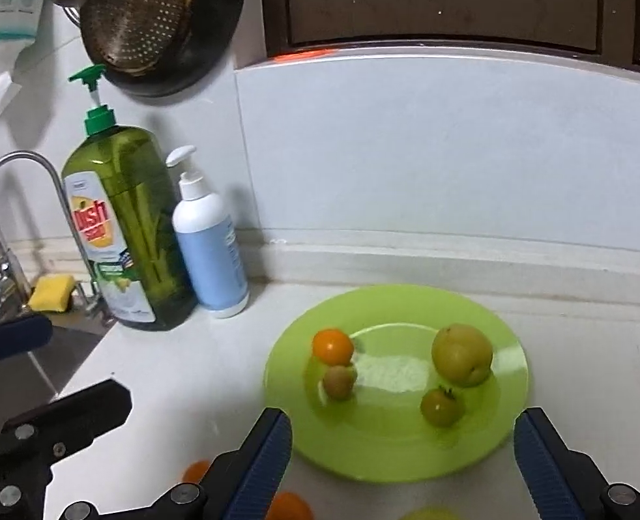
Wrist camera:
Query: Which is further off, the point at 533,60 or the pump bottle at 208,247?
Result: It's the pump bottle at 208,247.
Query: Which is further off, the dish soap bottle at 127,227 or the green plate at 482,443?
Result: It's the dish soap bottle.
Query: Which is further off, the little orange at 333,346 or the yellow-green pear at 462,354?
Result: It's the little orange.
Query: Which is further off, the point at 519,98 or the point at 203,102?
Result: It's the point at 203,102.
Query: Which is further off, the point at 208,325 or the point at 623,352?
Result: It's the point at 208,325.
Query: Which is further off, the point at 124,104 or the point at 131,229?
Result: It's the point at 124,104.
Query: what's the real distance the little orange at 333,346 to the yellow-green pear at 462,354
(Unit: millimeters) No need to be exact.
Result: That's roughly 108 millimetres.
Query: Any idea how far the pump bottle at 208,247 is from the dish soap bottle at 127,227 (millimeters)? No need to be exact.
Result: approx 87 millimetres
